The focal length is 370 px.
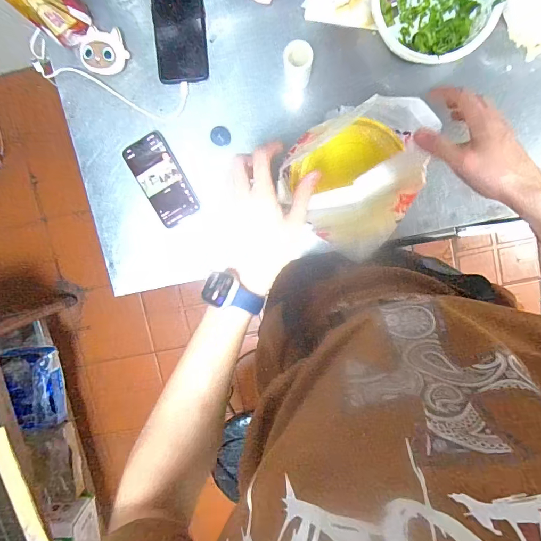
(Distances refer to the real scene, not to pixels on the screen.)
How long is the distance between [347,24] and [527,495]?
60.6 cm

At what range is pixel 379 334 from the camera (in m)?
0.29

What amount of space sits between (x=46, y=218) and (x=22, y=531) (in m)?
1.06

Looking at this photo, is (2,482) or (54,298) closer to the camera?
(2,482)

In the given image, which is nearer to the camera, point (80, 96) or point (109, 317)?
point (80, 96)

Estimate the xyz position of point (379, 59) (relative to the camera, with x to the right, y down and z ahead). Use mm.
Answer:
(173, -334, 582)

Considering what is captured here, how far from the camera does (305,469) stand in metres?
0.20

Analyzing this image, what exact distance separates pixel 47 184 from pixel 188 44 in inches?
47.42

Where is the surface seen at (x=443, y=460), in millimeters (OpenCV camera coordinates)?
(91, 99, 193)

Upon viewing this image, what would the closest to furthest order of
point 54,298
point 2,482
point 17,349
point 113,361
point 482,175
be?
point 482,175 < point 2,482 < point 17,349 < point 54,298 < point 113,361

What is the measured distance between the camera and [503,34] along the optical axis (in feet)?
1.77

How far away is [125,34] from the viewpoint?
57.0 cm

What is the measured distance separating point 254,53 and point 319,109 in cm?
13.0

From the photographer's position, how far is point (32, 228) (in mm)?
1483

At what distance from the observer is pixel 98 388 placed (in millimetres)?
1613

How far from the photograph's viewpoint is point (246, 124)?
0.58 m

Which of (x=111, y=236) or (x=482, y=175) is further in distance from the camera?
(x=111, y=236)

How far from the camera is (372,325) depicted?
0.30 meters

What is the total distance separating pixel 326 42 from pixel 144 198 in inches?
14.71

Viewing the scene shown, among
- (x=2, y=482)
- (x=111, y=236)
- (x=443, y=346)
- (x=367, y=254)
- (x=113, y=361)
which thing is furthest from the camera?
(x=113, y=361)

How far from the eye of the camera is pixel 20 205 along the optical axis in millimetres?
1465

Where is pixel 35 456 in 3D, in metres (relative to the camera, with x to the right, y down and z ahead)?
(-0.775, 0.613, 1.212)

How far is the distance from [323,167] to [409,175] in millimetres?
132
